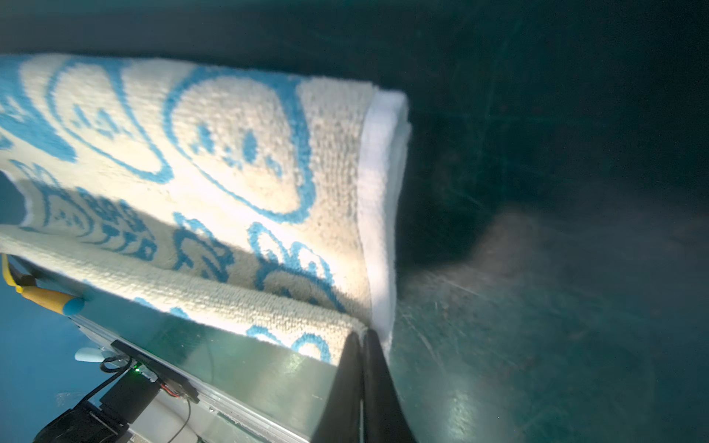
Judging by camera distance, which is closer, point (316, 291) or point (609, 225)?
point (609, 225)

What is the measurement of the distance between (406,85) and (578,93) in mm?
37

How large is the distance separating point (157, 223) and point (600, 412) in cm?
21.0

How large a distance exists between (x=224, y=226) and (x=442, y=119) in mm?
96

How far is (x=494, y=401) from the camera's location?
11.8 cm

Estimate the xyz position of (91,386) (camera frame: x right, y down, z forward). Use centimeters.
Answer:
(-65.4, 41.4, 61.4)

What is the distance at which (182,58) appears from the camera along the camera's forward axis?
0.08 m

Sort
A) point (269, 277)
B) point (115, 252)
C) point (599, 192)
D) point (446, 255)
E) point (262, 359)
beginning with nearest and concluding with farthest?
point (599, 192), point (446, 255), point (269, 277), point (115, 252), point (262, 359)

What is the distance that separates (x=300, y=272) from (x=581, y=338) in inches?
4.02

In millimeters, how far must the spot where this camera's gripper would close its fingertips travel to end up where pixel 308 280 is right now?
31

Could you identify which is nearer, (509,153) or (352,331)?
(509,153)

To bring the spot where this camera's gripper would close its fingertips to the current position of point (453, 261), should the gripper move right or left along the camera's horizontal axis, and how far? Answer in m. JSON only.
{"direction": "right", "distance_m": 0.035}

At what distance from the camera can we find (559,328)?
8.4 centimetres

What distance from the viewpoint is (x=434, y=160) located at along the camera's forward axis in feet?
0.23

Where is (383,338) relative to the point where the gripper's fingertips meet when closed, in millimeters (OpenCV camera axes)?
(12, -2, 3)

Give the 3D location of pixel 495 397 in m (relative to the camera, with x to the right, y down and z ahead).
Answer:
(0.065, 0.083, 0.116)

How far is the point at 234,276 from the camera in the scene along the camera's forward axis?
122mm

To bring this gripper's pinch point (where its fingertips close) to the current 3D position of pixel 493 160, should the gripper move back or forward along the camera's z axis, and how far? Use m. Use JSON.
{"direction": "back", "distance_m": 0.029}

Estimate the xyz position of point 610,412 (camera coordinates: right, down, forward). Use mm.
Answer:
(96, 73, 94)

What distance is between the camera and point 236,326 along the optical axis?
110mm

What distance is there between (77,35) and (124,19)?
0.03 m

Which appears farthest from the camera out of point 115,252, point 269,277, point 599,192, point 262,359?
point 262,359

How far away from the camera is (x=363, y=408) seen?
0.07 meters

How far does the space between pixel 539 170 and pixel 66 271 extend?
0.734ft

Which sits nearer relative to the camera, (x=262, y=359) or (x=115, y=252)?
(x=115, y=252)

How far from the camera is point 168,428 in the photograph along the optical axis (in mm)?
531

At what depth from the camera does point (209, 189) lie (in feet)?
0.31
